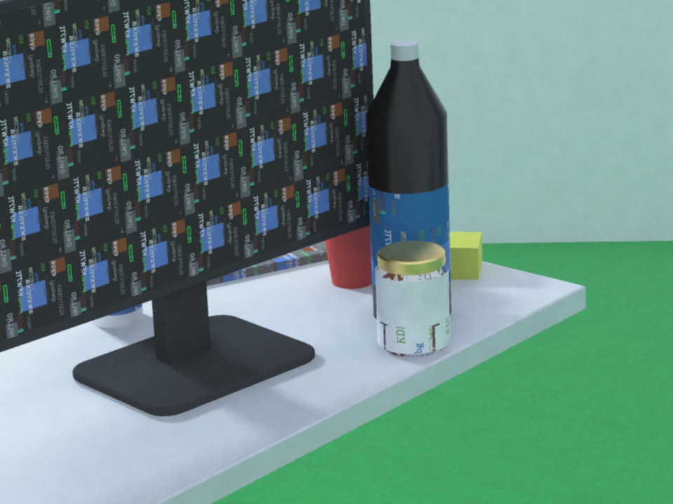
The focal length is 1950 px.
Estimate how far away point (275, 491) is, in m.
3.82
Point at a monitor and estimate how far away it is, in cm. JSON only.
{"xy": [174, 174], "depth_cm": 199.0}
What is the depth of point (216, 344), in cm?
210.5
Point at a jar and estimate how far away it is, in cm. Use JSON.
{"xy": [412, 298], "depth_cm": 204.8}
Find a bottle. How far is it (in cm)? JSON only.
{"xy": [407, 159], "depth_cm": 209.2}
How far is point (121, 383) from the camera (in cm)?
201.4
